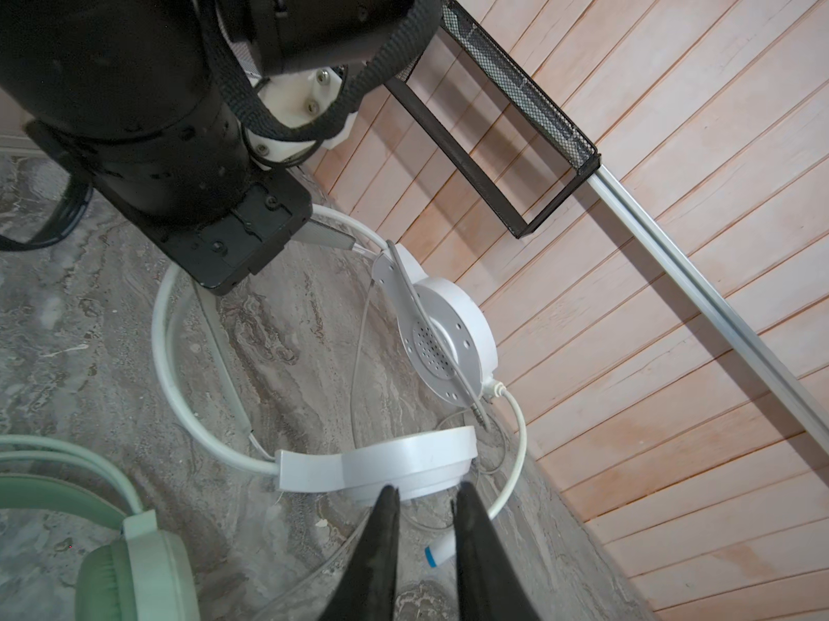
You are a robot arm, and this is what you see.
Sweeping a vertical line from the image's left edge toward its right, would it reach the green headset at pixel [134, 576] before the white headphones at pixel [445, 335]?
yes
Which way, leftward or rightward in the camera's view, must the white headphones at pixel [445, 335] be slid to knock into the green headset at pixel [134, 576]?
leftward
